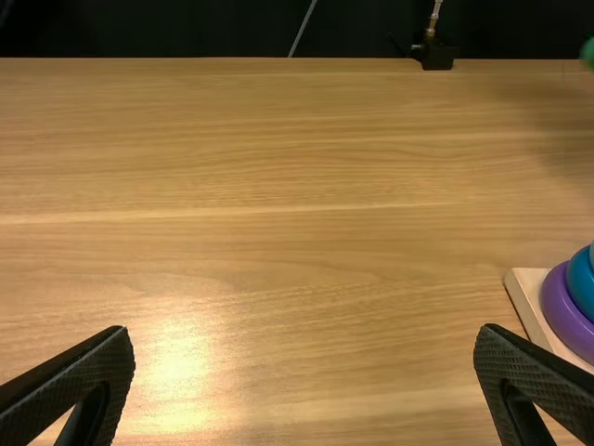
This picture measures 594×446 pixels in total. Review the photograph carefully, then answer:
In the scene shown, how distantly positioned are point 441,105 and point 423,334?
0.340 meters

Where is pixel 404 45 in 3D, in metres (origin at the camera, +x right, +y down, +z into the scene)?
(0.169, -0.286, 0.586)

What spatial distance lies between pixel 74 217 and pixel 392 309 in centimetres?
26.0

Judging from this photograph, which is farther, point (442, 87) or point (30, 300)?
point (442, 87)

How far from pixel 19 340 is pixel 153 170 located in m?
0.179

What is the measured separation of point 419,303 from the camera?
0.248 m

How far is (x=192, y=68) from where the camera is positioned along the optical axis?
52.8 cm

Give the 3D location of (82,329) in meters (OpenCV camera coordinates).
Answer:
(-0.136, 0.068, 0.225)

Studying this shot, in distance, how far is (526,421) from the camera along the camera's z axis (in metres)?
0.065

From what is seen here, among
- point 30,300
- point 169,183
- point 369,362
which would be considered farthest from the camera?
point 169,183

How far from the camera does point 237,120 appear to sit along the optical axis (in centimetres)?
42.0

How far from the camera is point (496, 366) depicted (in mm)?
73

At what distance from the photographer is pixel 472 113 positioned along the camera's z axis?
0.453 m

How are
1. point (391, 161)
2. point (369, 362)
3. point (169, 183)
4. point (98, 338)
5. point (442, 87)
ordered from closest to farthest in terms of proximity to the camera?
point (98, 338) < point (369, 362) < point (169, 183) < point (391, 161) < point (442, 87)

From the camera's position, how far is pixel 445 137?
40.9cm

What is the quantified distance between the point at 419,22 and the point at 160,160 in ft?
1.550

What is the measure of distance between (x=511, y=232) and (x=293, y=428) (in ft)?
0.772

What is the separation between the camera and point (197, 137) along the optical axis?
0.390 m

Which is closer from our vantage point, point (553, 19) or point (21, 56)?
point (21, 56)

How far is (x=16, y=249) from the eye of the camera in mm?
269

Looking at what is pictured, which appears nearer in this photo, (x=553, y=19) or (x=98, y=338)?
(x=98, y=338)

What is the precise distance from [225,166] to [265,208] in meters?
0.074

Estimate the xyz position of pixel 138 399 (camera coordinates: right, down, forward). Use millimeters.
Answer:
(-88, 97, 197)
